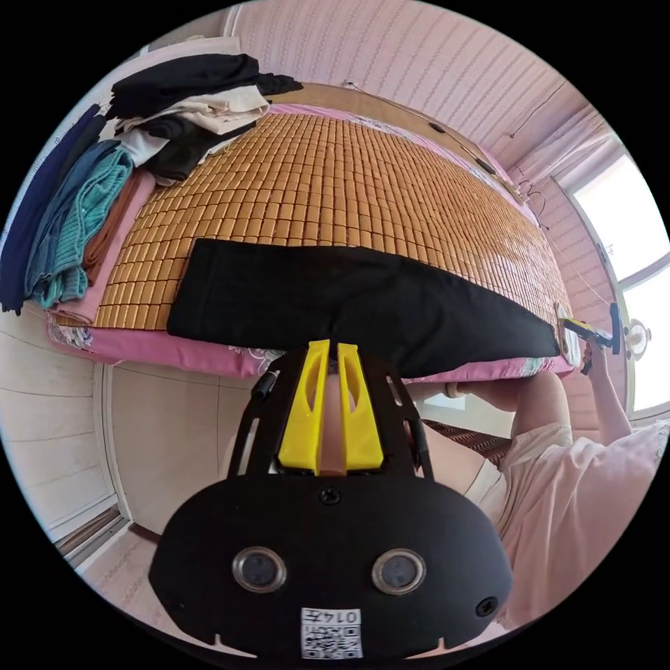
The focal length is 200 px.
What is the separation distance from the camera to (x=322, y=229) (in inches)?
12.53

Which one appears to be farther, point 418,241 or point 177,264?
point 418,241

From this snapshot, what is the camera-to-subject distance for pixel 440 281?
1.115 ft

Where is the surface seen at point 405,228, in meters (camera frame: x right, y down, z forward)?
(0.149, -0.246, 0.369)

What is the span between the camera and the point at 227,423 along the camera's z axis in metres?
0.692

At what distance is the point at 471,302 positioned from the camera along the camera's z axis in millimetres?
356

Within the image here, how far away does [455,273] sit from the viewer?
0.382 m

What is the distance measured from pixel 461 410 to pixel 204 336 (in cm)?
126.4

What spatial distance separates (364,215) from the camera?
349mm

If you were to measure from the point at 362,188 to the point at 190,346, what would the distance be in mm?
477

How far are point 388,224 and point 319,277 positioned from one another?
213mm

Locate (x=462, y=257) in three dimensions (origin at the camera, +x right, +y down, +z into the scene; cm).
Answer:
(31.2, -21.0, 40.4)

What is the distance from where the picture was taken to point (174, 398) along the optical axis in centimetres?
65.0

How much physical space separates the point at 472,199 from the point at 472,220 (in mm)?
158

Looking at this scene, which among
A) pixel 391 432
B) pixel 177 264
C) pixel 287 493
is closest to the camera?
pixel 287 493

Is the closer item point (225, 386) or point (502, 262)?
point (502, 262)

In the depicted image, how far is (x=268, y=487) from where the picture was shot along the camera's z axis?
0.047 m

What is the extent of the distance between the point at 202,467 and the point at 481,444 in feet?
3.412

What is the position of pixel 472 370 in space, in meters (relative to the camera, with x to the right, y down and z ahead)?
(0.298, 0.062, 0.368)

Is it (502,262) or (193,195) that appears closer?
(193,195)

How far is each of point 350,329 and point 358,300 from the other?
0.046m

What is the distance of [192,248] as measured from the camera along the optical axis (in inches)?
10.28

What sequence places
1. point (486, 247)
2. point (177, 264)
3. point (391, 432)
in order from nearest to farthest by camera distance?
point (391, 432) → point (177, 264) → point (486, 247)
